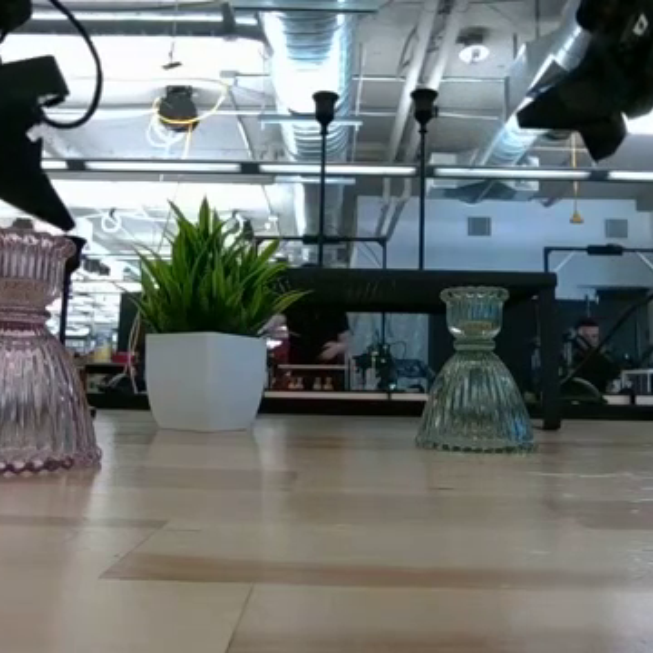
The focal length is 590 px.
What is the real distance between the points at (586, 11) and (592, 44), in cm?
6.3
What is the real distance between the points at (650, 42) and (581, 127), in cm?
7.8
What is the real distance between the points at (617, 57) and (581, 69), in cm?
2.7
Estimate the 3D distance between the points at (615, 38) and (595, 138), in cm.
9.2
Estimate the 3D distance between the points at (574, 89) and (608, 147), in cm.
9.2
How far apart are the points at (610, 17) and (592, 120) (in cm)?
8.2
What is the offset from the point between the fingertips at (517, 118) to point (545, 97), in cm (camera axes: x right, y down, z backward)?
1.7, -1.3, 1.2
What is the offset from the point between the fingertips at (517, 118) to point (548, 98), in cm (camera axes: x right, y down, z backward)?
2.0, -1.1, 1.4
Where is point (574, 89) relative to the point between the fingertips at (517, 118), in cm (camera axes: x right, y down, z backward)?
3.8, -1.6, 1.9
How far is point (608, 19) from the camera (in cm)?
47.4
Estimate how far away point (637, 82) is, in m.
0.44
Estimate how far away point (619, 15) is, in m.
0.46
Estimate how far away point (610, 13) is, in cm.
46.8
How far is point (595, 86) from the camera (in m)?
0.46
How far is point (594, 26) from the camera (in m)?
0.49
